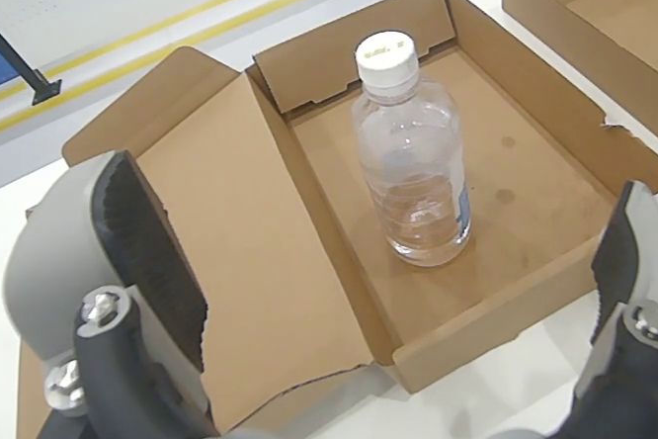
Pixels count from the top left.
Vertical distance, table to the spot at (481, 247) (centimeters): 0.0
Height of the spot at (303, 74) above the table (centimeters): 3.9
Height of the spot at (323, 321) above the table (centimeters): 6.4
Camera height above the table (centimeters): 32.6
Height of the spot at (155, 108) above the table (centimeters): 6.1
